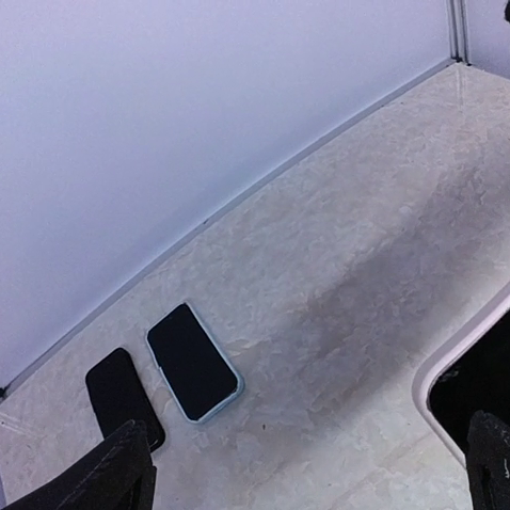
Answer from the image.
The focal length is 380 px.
1. In gripper-forward terms, how far away is the phone at pixel (202, 379) from the tips? Answer in a sentence.
Ignoring sideways offset, the phone at pixel (202, 379) is ahead of the fingertips along the gripper's axis by 0.224 meters.
2. My fingers vs the phone at pixel (202, 379): how far apart, left to right? Answer in a sentence.
The TCP must translate sideways to align with the phone at pixel (202, 379), by 0.110 meters left.
